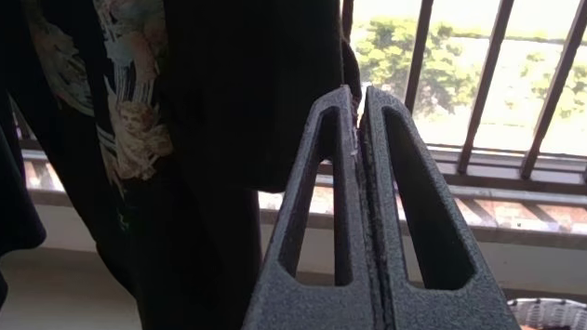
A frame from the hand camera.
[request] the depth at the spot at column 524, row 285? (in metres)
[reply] about 1.339 m
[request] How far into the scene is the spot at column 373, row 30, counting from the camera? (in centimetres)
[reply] about 112.4 cm
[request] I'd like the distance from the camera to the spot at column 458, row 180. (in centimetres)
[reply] about 126.3 cm
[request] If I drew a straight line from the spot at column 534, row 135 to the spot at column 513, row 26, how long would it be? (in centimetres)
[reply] about 25.8 cm
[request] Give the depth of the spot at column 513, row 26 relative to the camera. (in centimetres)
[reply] about 109.5 cm
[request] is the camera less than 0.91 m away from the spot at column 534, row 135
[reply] no
